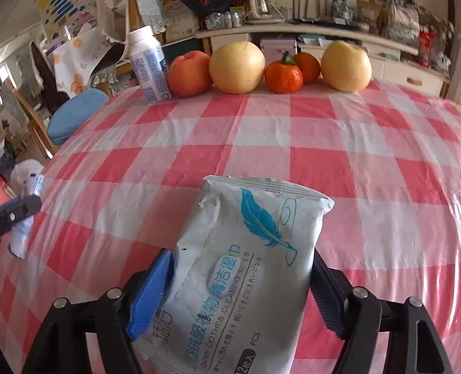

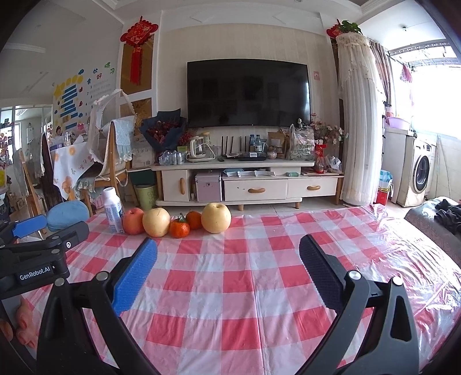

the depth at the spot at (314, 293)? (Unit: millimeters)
243 mm

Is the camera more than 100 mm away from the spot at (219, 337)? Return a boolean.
true

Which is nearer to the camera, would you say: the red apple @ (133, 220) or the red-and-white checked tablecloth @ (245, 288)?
the red-and-white checked tablecloth

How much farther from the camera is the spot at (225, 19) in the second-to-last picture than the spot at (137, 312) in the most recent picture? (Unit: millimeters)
741 mm

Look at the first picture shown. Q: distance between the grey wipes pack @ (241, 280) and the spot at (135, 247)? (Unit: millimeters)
93 mm

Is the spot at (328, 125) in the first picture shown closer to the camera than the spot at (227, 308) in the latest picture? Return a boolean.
true

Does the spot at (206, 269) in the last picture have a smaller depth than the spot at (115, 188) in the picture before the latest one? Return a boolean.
false

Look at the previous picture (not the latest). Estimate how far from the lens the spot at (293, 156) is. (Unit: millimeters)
179 mm

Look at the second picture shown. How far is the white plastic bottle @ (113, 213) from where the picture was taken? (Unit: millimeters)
422 mm

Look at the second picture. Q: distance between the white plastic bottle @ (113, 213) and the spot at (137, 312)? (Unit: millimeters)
306 mm

